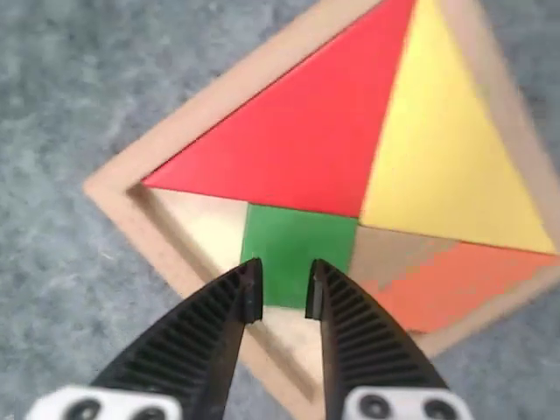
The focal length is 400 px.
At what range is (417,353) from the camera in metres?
0.088

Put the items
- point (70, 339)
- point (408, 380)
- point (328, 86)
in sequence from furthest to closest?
point (70, 339), point (328, 86), point (408, 380)

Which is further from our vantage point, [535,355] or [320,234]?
[535,355]

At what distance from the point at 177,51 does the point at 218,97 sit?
0.021 m

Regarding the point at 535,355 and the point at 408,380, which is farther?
the point at 535,355

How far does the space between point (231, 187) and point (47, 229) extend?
2.64 inches

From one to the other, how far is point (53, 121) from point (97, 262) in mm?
50

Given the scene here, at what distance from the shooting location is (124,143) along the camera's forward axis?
0.426ft

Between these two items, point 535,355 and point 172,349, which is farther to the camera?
point 535,355

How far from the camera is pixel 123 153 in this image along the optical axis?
0.405 ft

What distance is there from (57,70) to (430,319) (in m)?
0.152

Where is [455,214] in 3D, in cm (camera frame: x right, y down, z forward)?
(6.1, 0.3, 13.5)

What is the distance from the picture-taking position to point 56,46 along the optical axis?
0.121 m

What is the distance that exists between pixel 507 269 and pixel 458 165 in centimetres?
4.4

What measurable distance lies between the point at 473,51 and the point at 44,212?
0.147m

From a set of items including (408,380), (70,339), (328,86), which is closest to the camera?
(408,380)

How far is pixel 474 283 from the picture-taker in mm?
143

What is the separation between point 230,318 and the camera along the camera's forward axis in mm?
103

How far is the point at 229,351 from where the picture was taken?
10.1 centimetres

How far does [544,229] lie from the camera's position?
5.36 inches

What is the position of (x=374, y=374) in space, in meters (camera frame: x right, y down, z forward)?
(0.021, 0.035, 0.083)

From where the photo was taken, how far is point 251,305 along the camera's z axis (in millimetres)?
115

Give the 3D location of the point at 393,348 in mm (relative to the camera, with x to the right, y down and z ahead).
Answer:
(26, 32, 90)
